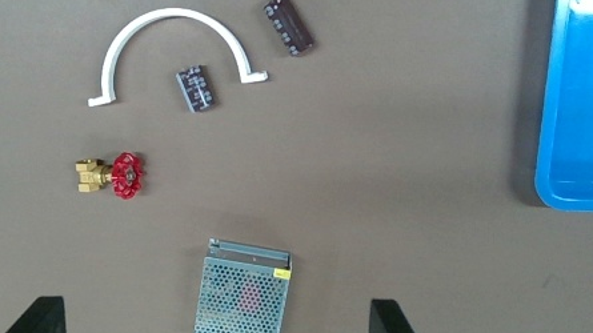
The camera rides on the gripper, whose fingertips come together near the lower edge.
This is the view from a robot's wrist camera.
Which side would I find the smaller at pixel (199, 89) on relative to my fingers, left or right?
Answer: Left, as far as I can tell.
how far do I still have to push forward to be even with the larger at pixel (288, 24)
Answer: 39.5cm along the approach axis.
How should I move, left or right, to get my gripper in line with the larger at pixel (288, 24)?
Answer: Right, judging by the image.
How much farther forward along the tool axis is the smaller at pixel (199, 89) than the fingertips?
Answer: 40.4cm from the fingertips.
